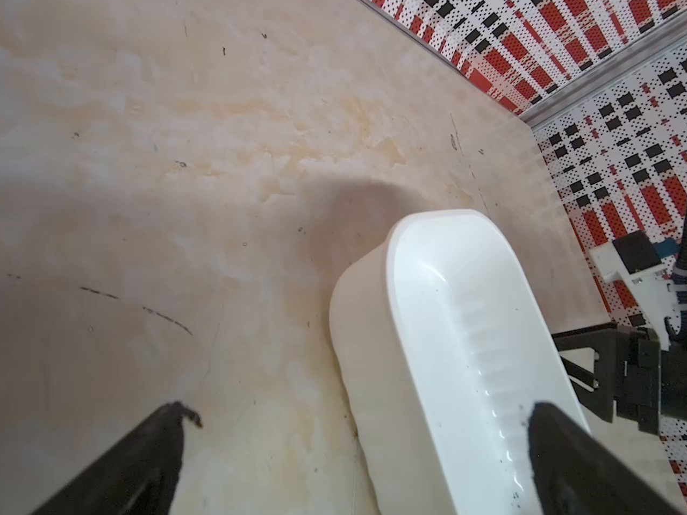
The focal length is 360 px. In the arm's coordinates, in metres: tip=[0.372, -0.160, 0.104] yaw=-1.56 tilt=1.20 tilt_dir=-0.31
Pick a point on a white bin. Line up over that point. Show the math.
White bin: pixel (440, 335)
Spot straight below the gripper: (209, 455)
Offset right in the picture ≈ 0.166 m
Offset up in the picture ≈ 0.081 m
Picture right, in the arm's axes = (cos(yaw), sin(yaw)) = (cos(-1.56), sin(-1.56)) = (0.011, -1.000)
Picture up, in the arm's axes = (-sin(yaw), cos(yaw)) = (1.000, 0.011)
Move = offset right × picture right + offset up × picture up = 0.166 × (0.011, -1.000) + 0.081 × (1.000, 0.011) = (0.083, -0.165) m
Target = tip + move = (0.372, -0.160) + (0.083, -0.165) = (0.455, -0.325) m
Length of the move = √(0.083² + (-0.165)²) = 0.185 m
Lined up before the move (within 0.02 m)? 0.185 ≥ 0.02, so no
